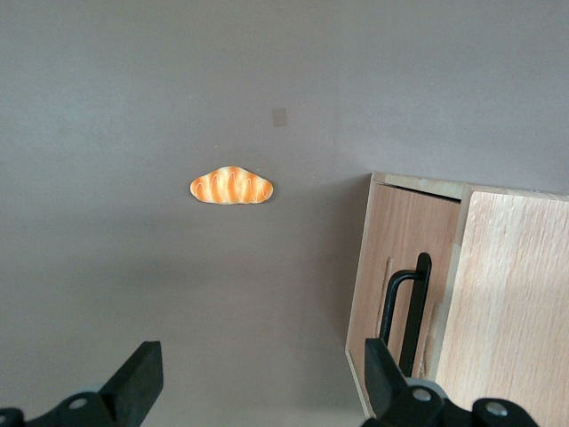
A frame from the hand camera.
i need the depth for the spot at (x=169, y=334)
[A] 17 in
[B] 25 in
[C] 11 in
[B]
Looking from the camera, how much further away is the spot at (x=233, y=365) than the toy croissant at (x=232, y=187)?
[A] 2 in
[B] 1 in
[C] 4 in
[C]
From where this photo was taken, how far away is the spot at (x=351, y=148)?
[A] 23 in
[B] 34 in
[A]
